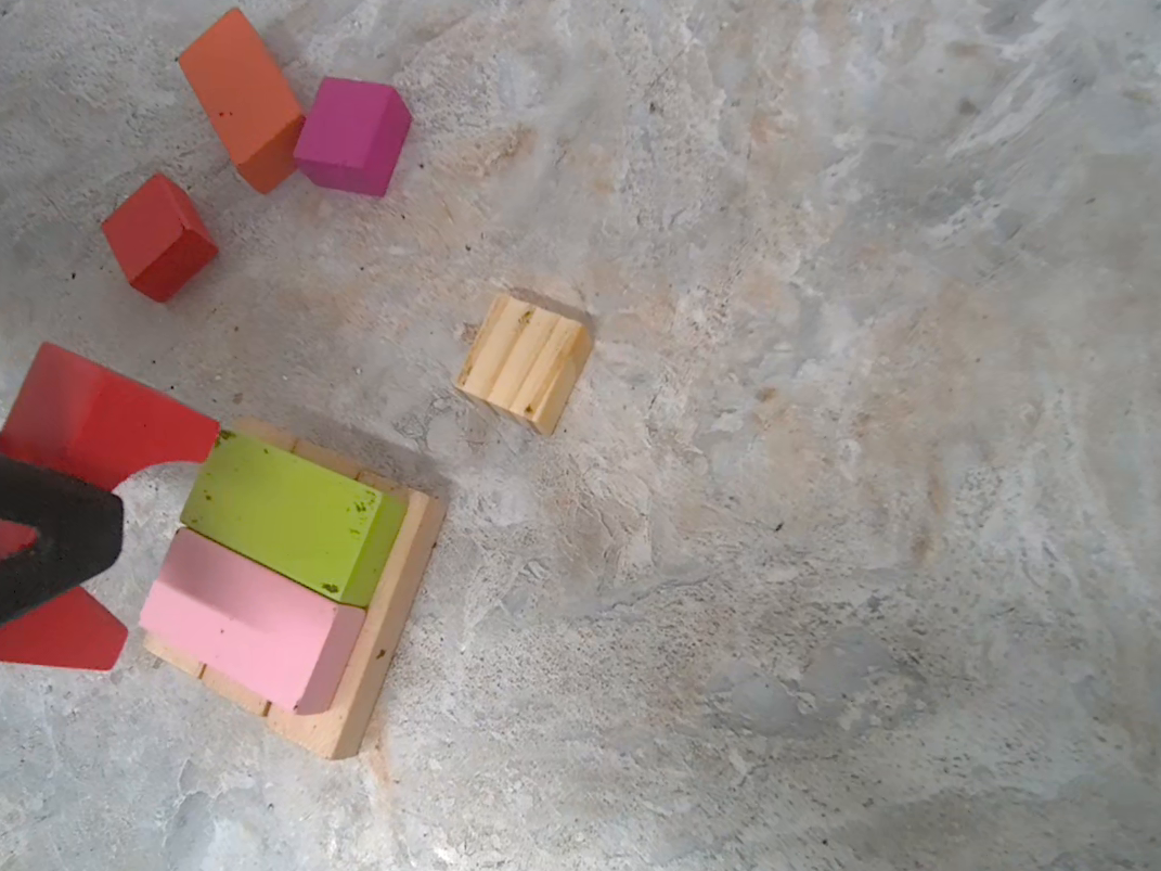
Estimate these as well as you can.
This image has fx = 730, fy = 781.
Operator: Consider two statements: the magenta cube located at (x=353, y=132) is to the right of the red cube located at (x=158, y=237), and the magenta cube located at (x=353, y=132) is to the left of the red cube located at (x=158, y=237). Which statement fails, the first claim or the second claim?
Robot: the second claim
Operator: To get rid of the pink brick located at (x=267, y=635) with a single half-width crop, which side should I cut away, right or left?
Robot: left
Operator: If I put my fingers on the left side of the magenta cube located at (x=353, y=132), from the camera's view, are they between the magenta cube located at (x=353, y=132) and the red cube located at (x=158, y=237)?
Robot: yes
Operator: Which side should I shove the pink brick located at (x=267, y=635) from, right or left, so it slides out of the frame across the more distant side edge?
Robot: left
